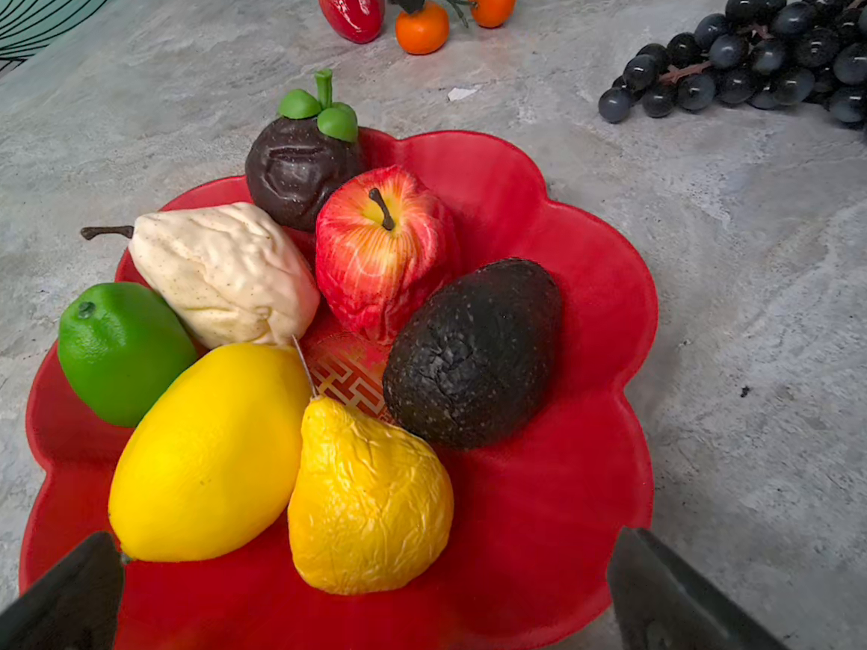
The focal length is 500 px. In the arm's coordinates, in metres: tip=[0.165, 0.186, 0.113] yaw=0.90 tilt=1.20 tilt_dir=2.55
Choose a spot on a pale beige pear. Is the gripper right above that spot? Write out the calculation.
Pale beige pear: pixel (225, 276)
Going straight down, the gripper lands at: (410, 624)
Gap right in the picture ≈ -0.068 m
Gap up in the picture ≈ 0.118 m
Picture right, in the arm's axes = (cos(yaw), sin(yaw)) = (cos(0.90), sin(0.90)) = (0.622, 0.783)
Picture up, in the arm's axes = (-sin(yaw), cos(yaw)) = (-0.783, 0.622)
Move = gap right · picture right + gap up · picture up = -0.068 · (0.622, 0.783) + 0.118 · (-0.783, 0.622) = (-0.135, 0.020) m
Goal = tip + move = (0.165, 0.186) + (-0.135, 0.020) = (0.030, 0.206) m
Distance to move = √((-0.135)² + 0.020²) = 0.136 m
Lined up (within 0.02 m)? 0.136 ≥ 0.02, so no
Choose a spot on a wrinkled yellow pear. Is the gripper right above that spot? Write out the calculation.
Wrinkled yellow pear: pixel (368, 503)
Going straight down, the gripper lands at: (410, 624)
Gap right in the picture ≈ -0.009 m
Gap up in the picture ≈ 0.027 m
Picture right, in the arm's axes = (cos(yaw), sin(yaw)) = (cos(0.90), sin(0.90)) = (0.622, 0.783)
Picture up, in the arm's axes = (-sin(yaw), cos(yaw)) = (-0.783, 0.622)
Move = gap right · picture right + gap up · picture up = -0.009 · (0.622, 0.783) + 0.027 · (-0.783, 0.622) = (-0.027, 0.010) m
Goal = tip + move = (0.165, 0.186) + (-0.027, 0.010) = (0.138, 0.196) m
Distance to move = √((-0.027)² + 0.010²) = 0.029 m
Lined up (within 0.02 m)? 0.029 ≥ 0.02, so no
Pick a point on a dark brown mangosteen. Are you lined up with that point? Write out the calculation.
Dark brown mangosteen: pixel (301, 171)
Going straight down, the gripper lands at: (410, 624)
Gap right in the picture ≈ -0.034 m
Gap up in the picture ≈ 0.163 m
Picture right, in the arm's axes = (cos(yaw), sin(yaw)) = (cos(0.90), sin(0.90)) = (0.622, 0.783)
Picture up, in the arm's axes = (-sin(yaw), cos(yaw)) = (-0.783, 0.622)
Move = gap right · picture right + gap up · picture up = -0.034 · (0.622, 0.783) + 0.163 · (-0.783, 0.622) = (-0.149, 0.075) m
Goal = tip + move = (0.165, 0.186) + (-0.149, 0.075) = (0.016, 0.261) m
Distance to move = √((-0.149)² + 0.075²) = 0.167 m
Lined up (within 0.02 m)? 0.167 ≥ 0.02, so no
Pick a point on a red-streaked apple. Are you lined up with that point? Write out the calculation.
Red-streaked apple: pixel (376, 252)
Going straight down, the gripper lands at: (410, 624)
Gap right in the picture ≈ -0.002 m
Gap up in the picture ≈ 0.113 m
Picture right, in the arm's axes = (cos(yaw), sin(yaw)) = (cos(0.90), sin(0.90)) = (0.622, 0.783)
Picture up, in the arm's axes = (-sin(yaw), cos(yaw)) = (-0.783, 0.622)
Move = gap right · picture right + gap up · picture up = -0.002 · (0.622, 0.783) + 0.113 · (-0.783, 0.622) = (-0.090, 0.069) m
Goal = tip + move = (0.165, 0.186) + (-0.090, 0.069) = (0.075, 0.255) m
Distance to move = √((-0.090)² + 0.069²) = 0.113 m
Lined up (within 0.02 m)? 0.113 ≥ 0.02, so no
